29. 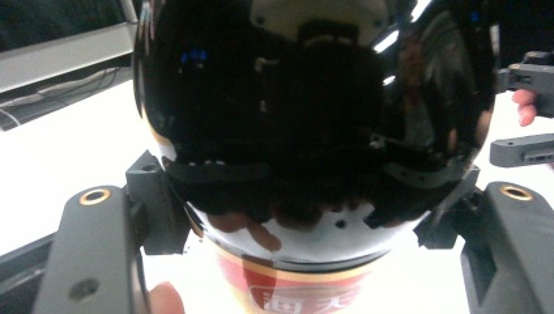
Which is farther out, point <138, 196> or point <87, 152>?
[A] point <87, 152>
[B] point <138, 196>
[A] point <87, 152>

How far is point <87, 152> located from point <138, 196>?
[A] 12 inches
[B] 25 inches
[A] 12 inches

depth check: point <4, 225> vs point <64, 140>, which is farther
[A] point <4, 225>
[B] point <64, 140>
[B] point <64, 140>

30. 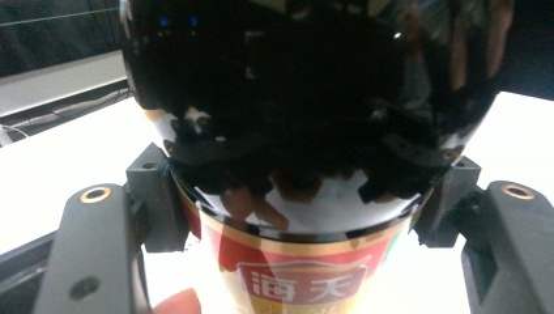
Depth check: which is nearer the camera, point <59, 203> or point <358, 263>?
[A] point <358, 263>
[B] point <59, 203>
[A] point <358, 263>

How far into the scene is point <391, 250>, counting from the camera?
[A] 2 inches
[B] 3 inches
[B] 3 inches

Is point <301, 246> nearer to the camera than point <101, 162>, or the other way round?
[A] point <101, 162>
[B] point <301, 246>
[B] point <301, 246>

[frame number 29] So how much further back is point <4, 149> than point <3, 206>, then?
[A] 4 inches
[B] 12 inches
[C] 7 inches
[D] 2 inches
[D] 2 inches

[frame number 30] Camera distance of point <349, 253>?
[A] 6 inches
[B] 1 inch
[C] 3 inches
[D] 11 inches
[C] 3 inches

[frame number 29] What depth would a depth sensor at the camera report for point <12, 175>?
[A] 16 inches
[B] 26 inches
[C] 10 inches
[C] 10 inches

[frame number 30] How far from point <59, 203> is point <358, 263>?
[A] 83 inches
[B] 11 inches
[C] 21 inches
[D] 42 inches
[B] 11 inches

